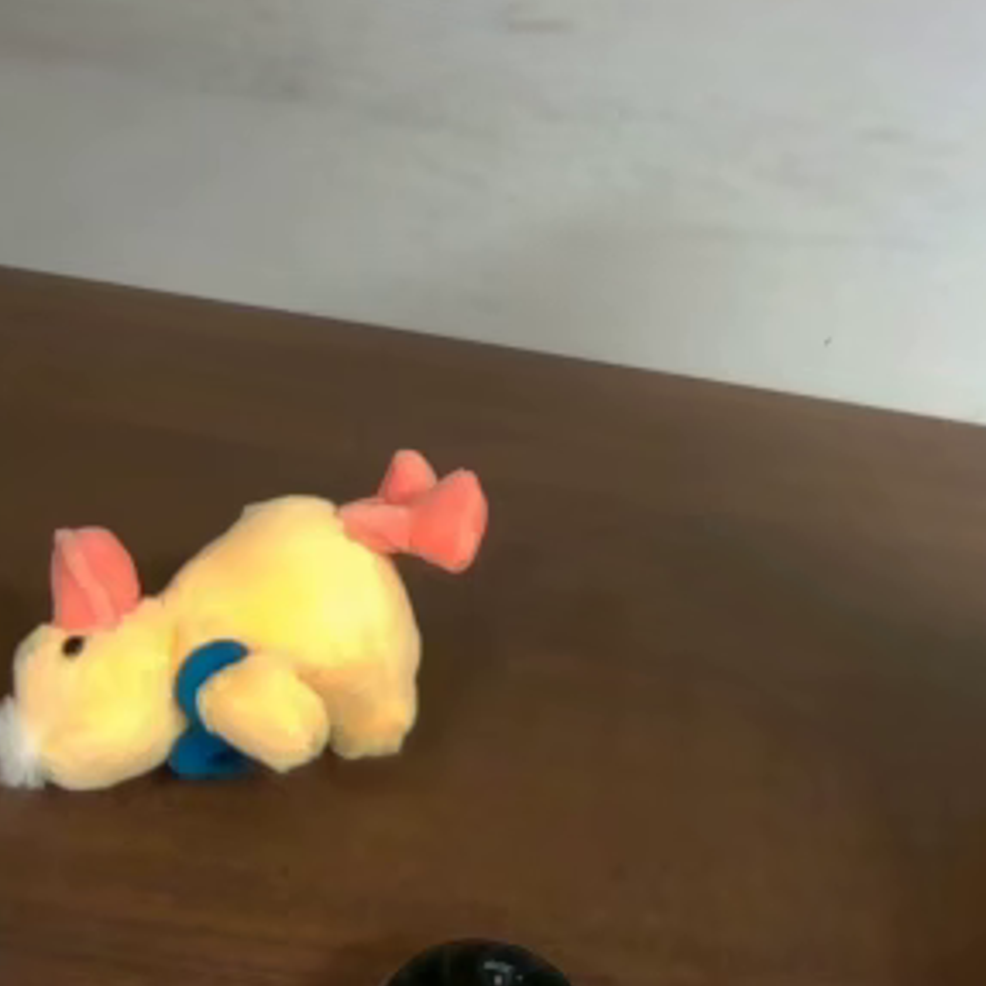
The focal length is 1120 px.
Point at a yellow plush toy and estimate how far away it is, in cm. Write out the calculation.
Location: (228, 675)
Edges: (215, 541), (267, 765)
Size in pixels = √((267 - 215)² + (765 - 541)²) = 230 px
Actual size ≈ 6.6 cm
Distance from the camera = focal length × actual size / size in pixels = 1120 × 6.6 / 230 = 32.1 cm
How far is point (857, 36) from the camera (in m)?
0.527
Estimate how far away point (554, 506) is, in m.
0.478
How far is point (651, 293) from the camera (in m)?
0.596
